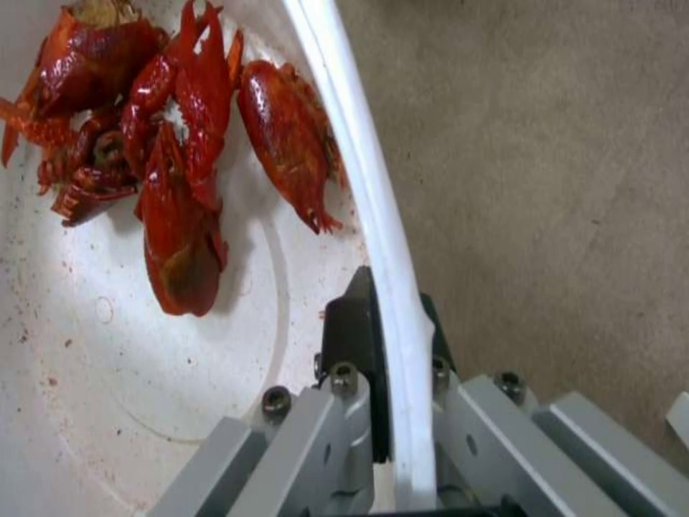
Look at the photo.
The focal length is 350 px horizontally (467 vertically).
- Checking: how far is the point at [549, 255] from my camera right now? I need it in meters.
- Approximately 0.662 meters.
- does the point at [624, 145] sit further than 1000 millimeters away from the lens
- No.
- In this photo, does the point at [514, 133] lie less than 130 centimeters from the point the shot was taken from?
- Yes.
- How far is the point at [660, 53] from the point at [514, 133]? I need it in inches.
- Approximately 9.1 inches.
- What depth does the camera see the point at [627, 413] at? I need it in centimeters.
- Approximately 66.4 centimeters.
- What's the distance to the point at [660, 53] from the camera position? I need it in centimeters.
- Approximately 57.6 centimeters.
